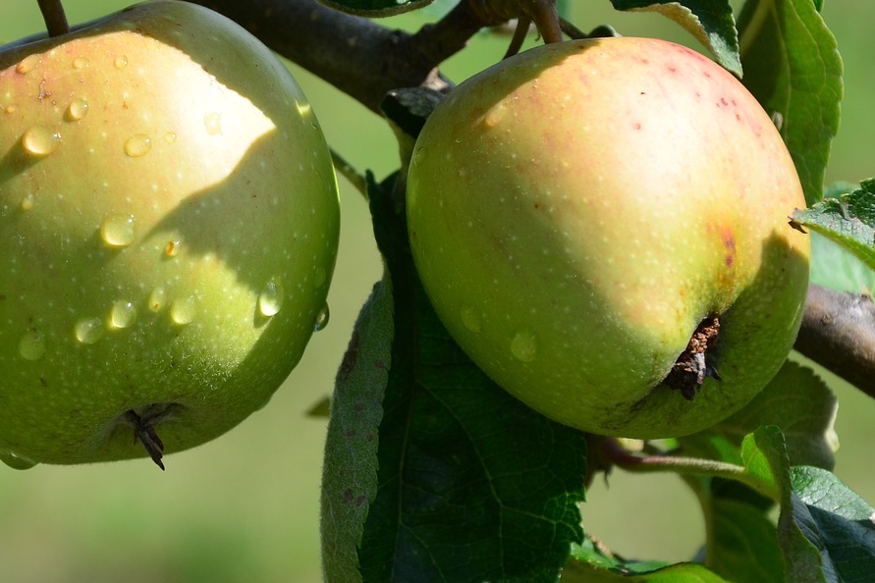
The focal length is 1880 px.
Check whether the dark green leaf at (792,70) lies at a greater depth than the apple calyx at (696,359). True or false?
True

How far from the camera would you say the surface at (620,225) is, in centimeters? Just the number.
28.5

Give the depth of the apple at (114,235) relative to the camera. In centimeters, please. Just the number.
28.7

